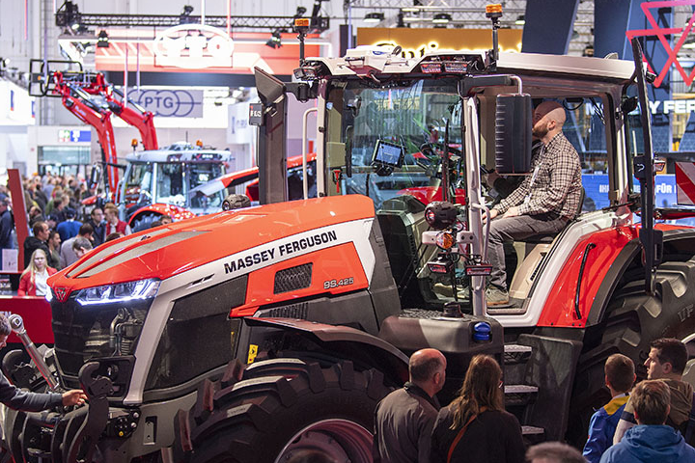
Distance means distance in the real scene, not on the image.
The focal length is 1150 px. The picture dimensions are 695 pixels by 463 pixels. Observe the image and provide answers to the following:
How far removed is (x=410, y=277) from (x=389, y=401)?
1.48 m

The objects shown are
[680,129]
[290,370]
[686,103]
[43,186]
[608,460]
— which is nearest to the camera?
[608,460]

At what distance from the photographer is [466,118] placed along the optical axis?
6.04 metres

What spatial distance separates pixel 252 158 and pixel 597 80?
18.0m

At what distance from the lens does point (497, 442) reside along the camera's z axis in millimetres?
4717

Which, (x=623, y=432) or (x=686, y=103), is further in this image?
(x=686, y=103)

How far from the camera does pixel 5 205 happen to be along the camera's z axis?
59.8 feet

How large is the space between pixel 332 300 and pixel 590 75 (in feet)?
6.83

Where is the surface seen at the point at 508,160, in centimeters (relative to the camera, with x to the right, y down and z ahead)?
(77, -34, 550)

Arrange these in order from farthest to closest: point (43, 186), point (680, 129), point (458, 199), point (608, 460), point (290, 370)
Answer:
1. point (43, 186)
2. point (680, 129)
3. point (458, 199)
4. point (290, 370)
5. point (608, 460)

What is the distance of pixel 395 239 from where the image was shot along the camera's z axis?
649cm

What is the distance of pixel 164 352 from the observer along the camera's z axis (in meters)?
5.52

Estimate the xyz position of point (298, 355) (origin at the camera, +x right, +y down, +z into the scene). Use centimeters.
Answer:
(-24, 61, 560)

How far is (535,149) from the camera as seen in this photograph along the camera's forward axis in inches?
261

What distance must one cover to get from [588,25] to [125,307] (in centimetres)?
2890

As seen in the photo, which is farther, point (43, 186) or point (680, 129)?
point (43, 186)

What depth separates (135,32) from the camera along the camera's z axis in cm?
3443

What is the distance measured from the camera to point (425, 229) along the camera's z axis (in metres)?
6.42

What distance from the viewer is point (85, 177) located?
130ft

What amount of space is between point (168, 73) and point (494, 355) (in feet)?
101

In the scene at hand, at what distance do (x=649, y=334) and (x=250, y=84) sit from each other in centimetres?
2999

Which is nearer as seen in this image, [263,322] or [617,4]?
[263,322]

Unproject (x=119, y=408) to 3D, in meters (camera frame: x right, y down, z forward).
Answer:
(-1.08, 0.84, 5.40)
